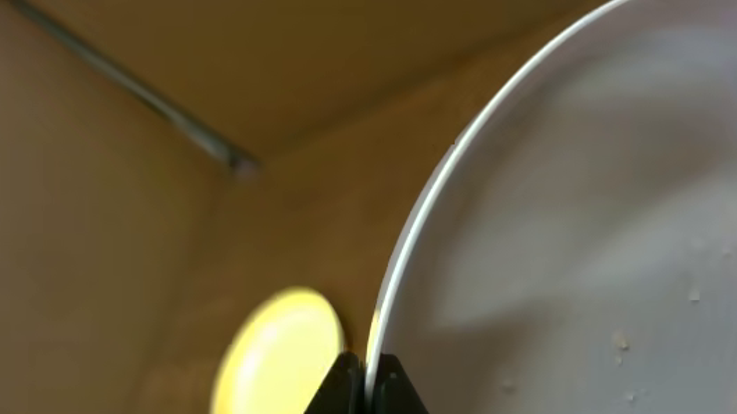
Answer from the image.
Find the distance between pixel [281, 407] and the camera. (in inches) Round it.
about 18 inches
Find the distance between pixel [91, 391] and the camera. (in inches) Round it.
about 26 inches
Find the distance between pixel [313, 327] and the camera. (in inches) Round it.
about 19 inches
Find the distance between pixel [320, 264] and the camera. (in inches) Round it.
about 22 inches
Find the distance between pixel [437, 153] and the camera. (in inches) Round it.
about 21 inches
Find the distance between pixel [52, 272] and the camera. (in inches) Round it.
about 26 inches
